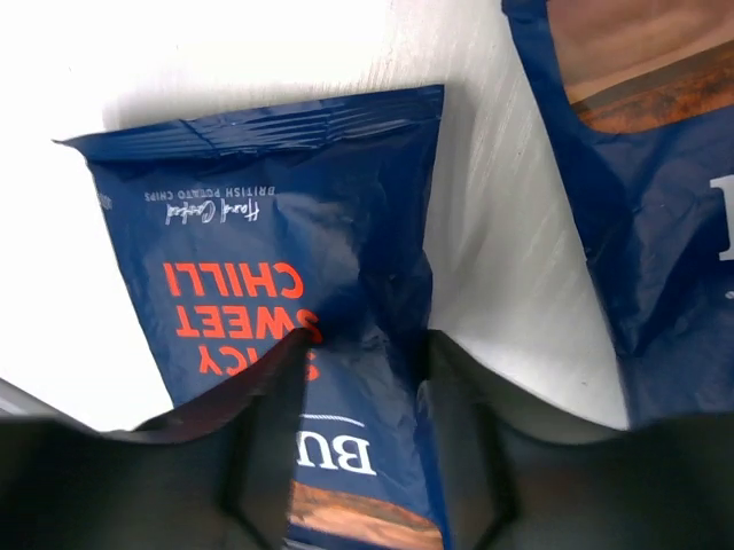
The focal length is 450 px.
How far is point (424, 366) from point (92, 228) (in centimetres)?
16.2

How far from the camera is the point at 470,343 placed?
0.155 meters

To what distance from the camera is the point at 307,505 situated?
0.649ft

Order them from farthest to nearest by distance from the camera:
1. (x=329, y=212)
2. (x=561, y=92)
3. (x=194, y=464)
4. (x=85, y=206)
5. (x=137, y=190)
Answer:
(x=85, y=206) > (x=137, y=190) > (x=329, y=212) > (x=561, y=92) > (x=194, y=464)

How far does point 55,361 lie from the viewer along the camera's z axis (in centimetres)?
26.0

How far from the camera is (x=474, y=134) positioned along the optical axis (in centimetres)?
12.7

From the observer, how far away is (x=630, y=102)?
94 mm

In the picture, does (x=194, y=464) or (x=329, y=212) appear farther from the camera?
(x=329, y=212)

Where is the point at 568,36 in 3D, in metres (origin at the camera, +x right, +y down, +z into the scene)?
(0.044, -0.054, 0.098)

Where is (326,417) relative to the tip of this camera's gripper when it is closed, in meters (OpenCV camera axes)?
(-0.015, 0.031, 0.014)

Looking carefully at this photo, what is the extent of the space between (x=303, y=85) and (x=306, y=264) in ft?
0.183

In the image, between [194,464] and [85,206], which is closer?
[194,464]

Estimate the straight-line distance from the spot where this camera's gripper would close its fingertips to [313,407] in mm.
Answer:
36

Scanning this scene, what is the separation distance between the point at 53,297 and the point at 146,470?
23.7cm

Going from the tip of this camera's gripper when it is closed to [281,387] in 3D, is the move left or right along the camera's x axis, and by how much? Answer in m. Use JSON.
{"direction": "left", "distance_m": 0.019}

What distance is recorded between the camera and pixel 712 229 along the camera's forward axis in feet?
0.311

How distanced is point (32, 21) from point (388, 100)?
146 millimetres

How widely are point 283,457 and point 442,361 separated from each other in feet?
0.152

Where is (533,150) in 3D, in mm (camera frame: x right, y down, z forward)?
(44, -35, 123)

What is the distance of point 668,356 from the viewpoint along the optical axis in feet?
0.368

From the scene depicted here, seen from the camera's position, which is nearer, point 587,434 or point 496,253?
point 587,434

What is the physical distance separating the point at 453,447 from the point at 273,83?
120mm

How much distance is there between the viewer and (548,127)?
108 mm

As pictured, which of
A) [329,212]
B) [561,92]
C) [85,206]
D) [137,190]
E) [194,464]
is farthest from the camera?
[85,206]

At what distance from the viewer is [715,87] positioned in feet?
0.282

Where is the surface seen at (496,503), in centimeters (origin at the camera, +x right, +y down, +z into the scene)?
(1.9, 3.5, 6.9)

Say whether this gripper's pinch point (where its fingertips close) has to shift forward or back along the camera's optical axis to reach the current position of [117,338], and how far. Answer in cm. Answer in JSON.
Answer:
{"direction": "forward", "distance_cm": 7.9}
